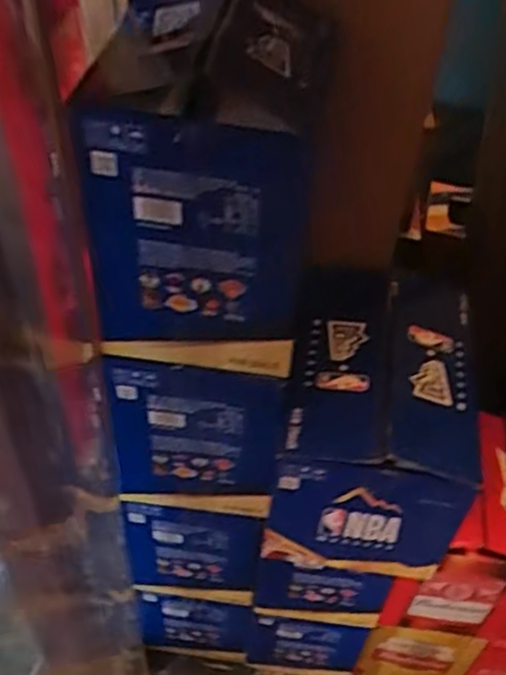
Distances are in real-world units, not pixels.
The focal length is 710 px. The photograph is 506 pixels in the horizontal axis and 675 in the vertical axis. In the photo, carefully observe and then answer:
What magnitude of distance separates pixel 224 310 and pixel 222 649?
0.825 metres

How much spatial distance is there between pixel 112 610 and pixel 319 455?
616 mm

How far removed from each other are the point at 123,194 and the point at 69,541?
1.912 feet

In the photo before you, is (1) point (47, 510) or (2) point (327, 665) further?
(2) point (327, 665)

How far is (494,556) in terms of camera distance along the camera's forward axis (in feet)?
3.200

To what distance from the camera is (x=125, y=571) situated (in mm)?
1114

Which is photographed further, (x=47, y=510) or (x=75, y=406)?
(x=47, y=510)

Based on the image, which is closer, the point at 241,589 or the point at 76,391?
the point at 76,391

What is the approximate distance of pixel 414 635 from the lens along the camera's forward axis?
1.179m

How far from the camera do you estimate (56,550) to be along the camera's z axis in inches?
41.79

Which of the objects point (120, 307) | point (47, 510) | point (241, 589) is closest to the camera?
point (120, 307)

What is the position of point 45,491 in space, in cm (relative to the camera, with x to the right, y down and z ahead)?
(-28.8, 21.6, 98.1)

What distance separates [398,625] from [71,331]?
75.6cm

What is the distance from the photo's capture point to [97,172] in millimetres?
679

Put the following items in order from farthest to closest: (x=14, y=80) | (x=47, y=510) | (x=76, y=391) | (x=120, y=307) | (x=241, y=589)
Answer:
(x=241, y=589)
(x=47, y=510)
(x=76, y=391)
(x=120, y=307)
(x=14, y=80)

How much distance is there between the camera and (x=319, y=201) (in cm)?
70.7

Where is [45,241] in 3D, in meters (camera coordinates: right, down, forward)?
(-0.193, -0.084, 0.711)

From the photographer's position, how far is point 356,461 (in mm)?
790

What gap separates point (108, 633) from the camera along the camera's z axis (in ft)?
4.070

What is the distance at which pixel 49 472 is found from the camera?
95.8 centimetres

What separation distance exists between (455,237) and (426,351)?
0.864m

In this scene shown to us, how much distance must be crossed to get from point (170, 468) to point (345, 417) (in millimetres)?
254

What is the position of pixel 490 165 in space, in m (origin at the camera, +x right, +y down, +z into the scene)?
(0.478, -0.334, 1.491)
